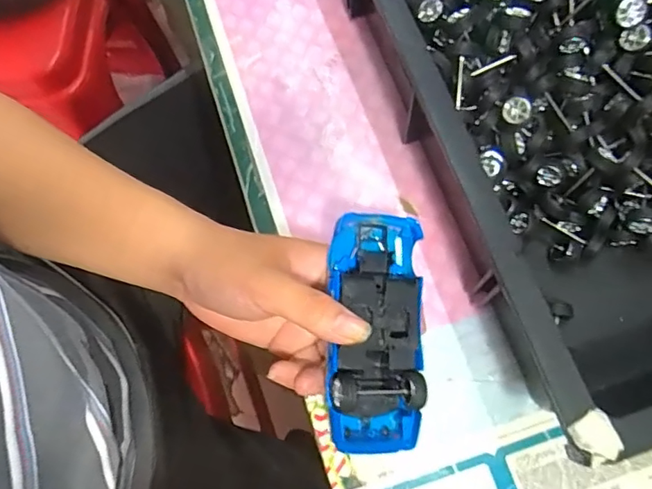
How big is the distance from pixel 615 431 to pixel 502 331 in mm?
111

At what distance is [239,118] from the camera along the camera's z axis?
412 mm

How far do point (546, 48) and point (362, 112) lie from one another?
136mm

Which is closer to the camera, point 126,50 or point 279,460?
point 279,460

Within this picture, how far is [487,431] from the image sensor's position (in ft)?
1.108

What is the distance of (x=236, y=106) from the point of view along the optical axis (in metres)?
0.415

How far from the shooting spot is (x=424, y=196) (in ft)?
1.259

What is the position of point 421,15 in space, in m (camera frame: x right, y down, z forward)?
(0.060, -0.144, 0.328)

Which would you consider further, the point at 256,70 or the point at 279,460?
the point at 279,460

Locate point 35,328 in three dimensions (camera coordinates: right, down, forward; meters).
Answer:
(-0.178, 0.051, 0.322)

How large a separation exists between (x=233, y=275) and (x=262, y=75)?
20.4 centimetres

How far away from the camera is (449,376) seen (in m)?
0.347

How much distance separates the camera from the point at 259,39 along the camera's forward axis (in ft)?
1.429

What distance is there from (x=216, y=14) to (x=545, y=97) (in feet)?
0.900

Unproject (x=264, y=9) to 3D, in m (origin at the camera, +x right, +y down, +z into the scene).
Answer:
(-0.052, -0.201, 0.446)

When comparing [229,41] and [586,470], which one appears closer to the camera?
[586,470]

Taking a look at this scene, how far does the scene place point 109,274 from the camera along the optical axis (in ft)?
1.153

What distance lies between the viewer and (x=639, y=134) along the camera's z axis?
33.6 cm

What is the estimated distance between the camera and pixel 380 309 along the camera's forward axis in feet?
0.961

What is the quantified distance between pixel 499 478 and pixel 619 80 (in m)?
0.264

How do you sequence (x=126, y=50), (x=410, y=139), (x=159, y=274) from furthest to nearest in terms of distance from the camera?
1. (x=126, y=50)
2. (x=410, y=139)
3. (x=159, y=274)

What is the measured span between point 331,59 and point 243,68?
0.072 meters

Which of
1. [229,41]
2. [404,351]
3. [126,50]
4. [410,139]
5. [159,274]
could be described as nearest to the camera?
[404,351]
